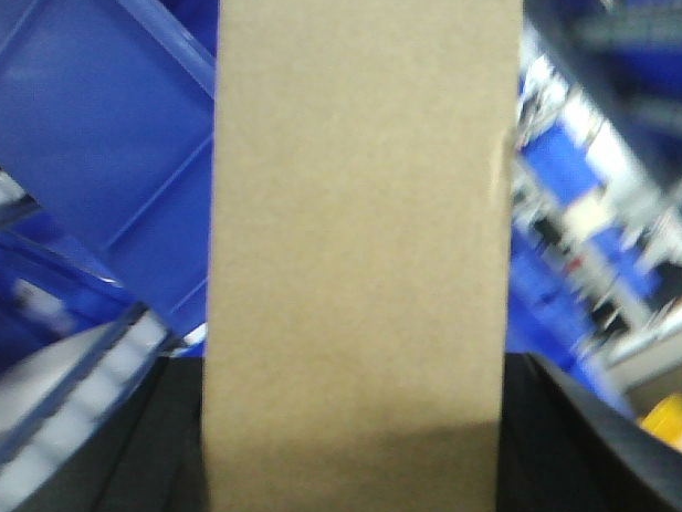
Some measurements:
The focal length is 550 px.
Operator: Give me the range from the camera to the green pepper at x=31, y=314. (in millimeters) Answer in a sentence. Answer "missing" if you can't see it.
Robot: missing
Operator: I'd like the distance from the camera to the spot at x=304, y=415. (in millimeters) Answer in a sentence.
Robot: From where the picture was taken, the spot at x=304, y=415 is about 92 mm away.
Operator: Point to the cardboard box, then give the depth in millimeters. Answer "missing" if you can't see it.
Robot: x=357, y=249, 88 mm
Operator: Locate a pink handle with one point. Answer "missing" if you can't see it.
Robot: missing
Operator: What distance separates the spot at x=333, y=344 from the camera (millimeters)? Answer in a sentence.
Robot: Measured from the camera, the spot at x=333, y=344 is 90 mm away.
